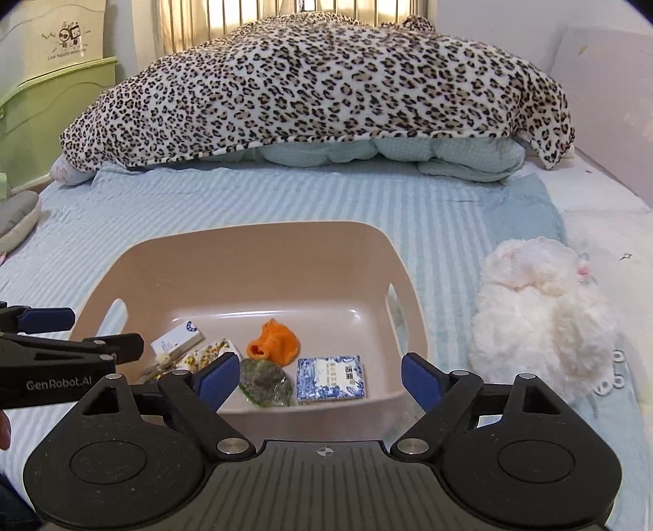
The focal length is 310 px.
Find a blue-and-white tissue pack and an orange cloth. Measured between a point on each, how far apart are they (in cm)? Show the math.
Blue-and-white tissue pack: at (323, 378), depth ~ 27.9 cm
Orange cloth: at (277, 345), depth ~ 30.7 cm
Offset in the image plane ~ 5.3 cm
Depth offset = 30.7 - 27.9 = 2.8 cm
Total distance = sqrt(offset in the image plane**2 + depth offset**2) = sqrt(5.3**2 + 2.8**2) = 6.0 cm
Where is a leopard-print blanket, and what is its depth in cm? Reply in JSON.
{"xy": [302, 76], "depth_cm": 55.6}
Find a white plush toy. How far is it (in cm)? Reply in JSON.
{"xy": [543, 320], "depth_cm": 23.8}
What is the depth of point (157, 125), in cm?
66.7
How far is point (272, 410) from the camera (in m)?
0.16
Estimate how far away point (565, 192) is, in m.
0.51
